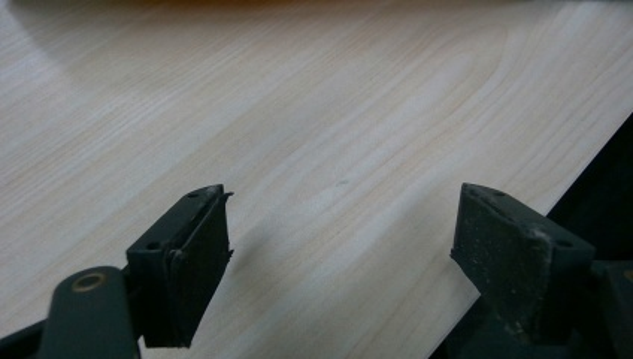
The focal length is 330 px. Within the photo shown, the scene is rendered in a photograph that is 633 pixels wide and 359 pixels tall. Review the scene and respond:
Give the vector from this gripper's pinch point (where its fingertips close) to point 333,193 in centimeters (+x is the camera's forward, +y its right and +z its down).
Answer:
(0.8, -0.3, -0.2)

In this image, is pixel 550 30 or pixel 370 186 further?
pixel 550 30

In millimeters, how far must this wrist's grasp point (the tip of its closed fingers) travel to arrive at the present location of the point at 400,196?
22

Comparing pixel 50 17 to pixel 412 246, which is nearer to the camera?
pixel 412 246

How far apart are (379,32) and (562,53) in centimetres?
8.1

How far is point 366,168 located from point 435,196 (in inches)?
1.07

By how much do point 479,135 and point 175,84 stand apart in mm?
132

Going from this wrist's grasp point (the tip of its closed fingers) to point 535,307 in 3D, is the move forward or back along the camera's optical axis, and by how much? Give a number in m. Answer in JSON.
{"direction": "back", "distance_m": 0.049}

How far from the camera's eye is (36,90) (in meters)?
0.147

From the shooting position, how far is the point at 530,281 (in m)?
0.066

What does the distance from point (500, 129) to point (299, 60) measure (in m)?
0.090

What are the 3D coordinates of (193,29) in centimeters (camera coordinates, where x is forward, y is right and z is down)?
(15.9, -6.1, -7.4)

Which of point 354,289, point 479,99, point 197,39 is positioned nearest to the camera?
point 354,289

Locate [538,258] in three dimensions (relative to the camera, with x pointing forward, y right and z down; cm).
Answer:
(6.3, 4.4, 1.5)

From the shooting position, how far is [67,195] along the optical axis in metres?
0.126

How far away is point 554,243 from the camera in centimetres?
6.1

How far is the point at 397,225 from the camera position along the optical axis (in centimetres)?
11.6

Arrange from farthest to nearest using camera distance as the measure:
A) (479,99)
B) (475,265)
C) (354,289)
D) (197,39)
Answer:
(197,39)
(479,99)
(354,289)
(475,265)

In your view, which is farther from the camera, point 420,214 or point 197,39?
point 197,39

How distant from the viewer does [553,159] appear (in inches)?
4.85

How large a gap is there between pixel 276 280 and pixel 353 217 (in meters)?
0.034

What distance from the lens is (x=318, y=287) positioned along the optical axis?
0.354 feet

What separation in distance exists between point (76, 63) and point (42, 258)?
0.304 ft

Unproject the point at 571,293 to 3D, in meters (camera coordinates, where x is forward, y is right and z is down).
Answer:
(0.062, 0.049, 0.022)

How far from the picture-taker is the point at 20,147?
0.135 m

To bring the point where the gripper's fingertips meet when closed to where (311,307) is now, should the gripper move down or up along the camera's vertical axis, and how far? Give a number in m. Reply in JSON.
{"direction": "down", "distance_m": 0.034}

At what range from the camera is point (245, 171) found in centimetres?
12.6
